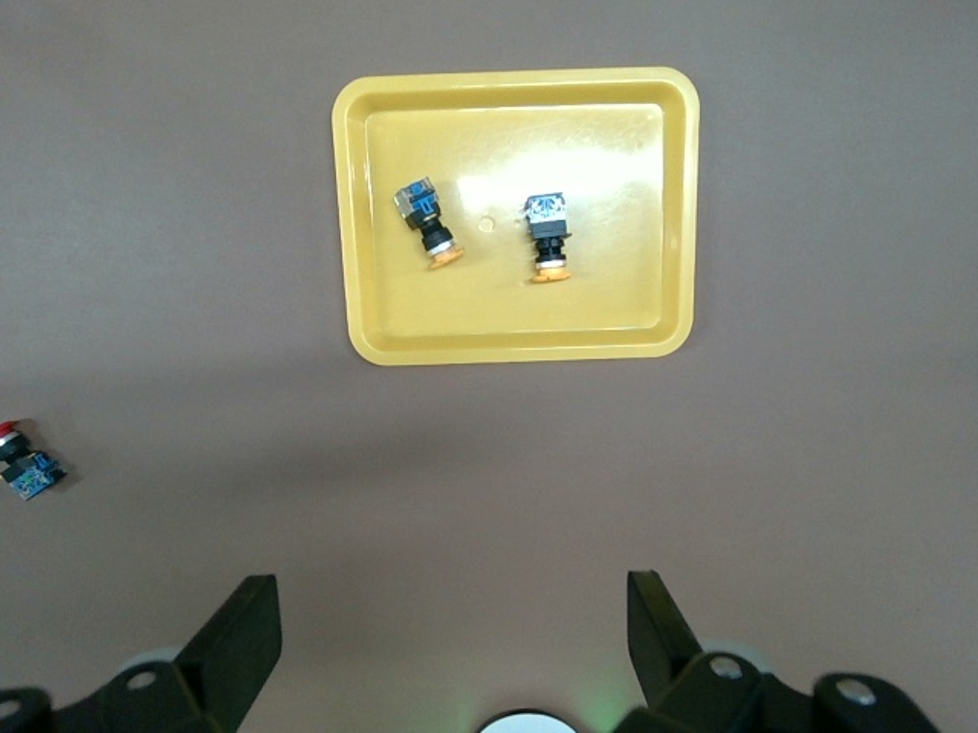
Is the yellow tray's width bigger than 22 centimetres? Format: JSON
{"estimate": true}
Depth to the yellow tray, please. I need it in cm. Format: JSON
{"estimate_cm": 55.6}
